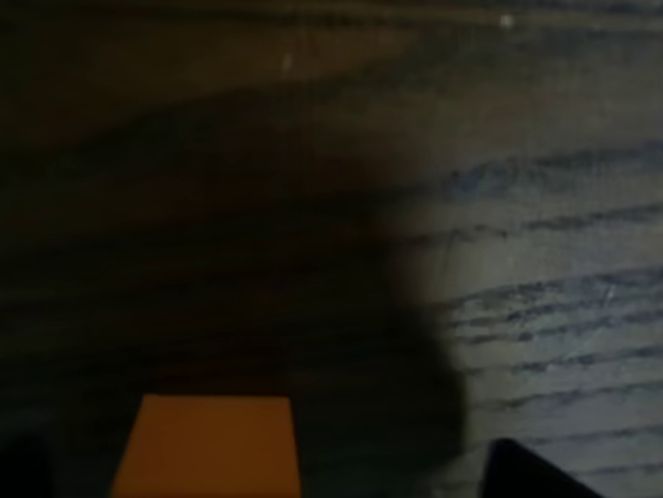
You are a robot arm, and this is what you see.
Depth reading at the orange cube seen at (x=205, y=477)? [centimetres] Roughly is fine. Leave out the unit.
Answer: 7
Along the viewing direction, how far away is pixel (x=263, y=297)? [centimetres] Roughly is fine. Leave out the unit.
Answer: 9
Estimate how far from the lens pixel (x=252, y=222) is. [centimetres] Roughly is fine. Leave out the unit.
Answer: 9
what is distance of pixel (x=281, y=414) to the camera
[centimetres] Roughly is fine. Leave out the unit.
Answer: 9
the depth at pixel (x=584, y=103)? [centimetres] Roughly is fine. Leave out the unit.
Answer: 9
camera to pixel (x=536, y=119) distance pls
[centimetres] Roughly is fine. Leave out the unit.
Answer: 9
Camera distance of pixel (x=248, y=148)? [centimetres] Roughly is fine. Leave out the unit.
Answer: 9
